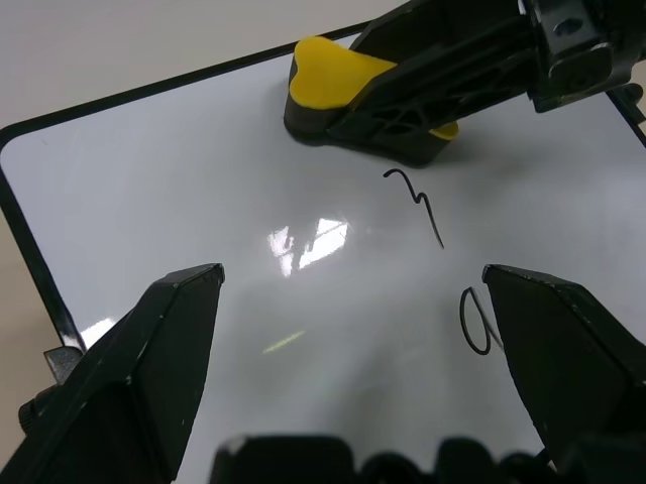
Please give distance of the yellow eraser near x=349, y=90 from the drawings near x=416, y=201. That's roughly 5.5cm.
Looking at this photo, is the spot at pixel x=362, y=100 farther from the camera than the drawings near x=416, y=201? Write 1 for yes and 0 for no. 0
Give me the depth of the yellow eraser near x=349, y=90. It's 15.3cm away.
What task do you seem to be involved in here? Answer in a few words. Wiping marks off a whiteboard
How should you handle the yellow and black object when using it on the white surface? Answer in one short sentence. Grip it firmly by its sides and keep its underside flat against the surface while moving it.
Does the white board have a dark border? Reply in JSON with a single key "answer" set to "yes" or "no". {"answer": "yes"}
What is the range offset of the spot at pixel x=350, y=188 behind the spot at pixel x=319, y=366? The spot at pixel x=350, y=188 is 3.0cm farther back.
